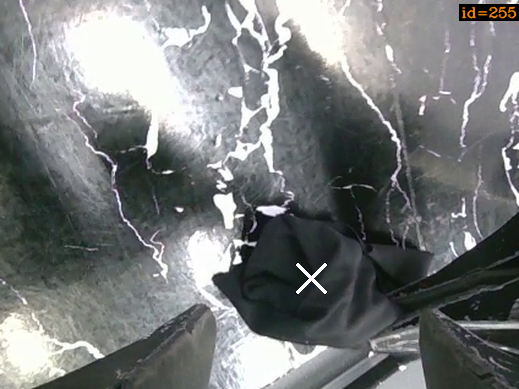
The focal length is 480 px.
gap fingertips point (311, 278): 3 centimeters.
